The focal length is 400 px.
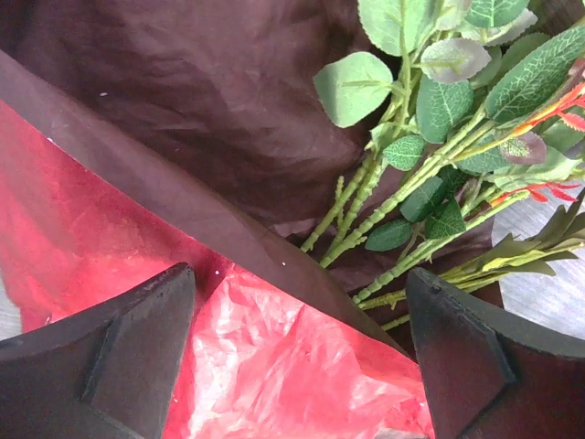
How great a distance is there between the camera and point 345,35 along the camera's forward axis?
0.181 metres

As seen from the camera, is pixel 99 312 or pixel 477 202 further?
pixel 477 202

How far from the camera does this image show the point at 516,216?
29.7 centimetres

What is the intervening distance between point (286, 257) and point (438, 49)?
10.7 centimetres

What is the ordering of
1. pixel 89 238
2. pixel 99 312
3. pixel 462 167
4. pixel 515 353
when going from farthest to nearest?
pixel 462 167
pixel 89 238
pixel 99 312
pixel 515 353

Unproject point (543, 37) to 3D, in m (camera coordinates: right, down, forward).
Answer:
(0.114, -0.083, 0.175)

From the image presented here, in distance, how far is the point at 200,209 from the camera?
0.133m

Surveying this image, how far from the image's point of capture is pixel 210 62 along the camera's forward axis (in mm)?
171

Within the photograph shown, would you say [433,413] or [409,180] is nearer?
[433,413]

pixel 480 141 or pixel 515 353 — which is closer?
pixel 515 353

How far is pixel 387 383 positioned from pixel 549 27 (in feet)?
0.625

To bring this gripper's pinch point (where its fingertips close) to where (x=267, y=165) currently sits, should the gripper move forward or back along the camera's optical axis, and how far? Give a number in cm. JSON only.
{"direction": "forward", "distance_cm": 5.8}

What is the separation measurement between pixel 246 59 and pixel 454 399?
0.154 m

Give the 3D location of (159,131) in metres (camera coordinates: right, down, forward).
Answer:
(-0.058, -0.039, 0.174)

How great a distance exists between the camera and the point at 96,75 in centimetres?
15.5

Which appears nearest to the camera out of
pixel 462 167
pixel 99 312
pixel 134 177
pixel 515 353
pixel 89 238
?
pixel 515 353

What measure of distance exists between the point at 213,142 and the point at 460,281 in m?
0.174

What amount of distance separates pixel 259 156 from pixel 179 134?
0.042m

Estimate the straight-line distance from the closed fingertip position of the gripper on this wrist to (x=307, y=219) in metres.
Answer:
0.091

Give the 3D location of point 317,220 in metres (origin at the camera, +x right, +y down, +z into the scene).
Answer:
(0.016, 0.001, 0.242)

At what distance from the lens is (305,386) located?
0.628 ft

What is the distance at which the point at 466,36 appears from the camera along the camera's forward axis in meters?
0.163

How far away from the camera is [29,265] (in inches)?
6.46

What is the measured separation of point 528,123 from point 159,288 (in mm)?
170

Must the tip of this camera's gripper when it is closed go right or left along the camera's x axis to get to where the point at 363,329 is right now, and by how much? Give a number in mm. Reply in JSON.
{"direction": "right", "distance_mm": 29}

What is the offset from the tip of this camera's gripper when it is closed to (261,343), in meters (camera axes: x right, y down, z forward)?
(-0.015, 0.034, 0.020)

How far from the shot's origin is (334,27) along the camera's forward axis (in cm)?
17.9
